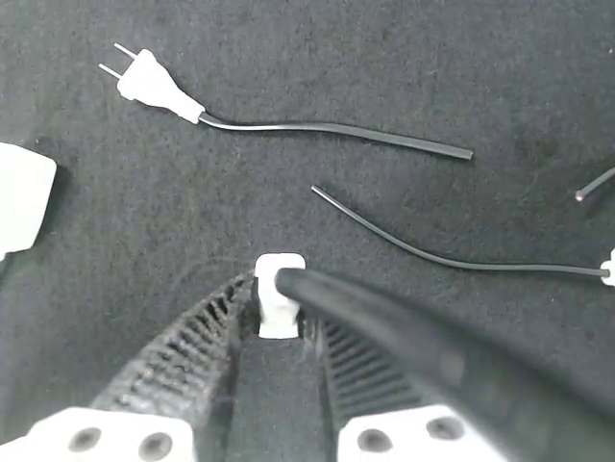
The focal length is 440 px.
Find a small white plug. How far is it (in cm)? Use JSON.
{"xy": [146, 82], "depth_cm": 21.0}
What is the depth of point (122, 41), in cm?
21.6
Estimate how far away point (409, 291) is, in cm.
19.5
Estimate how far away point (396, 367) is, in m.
0.091
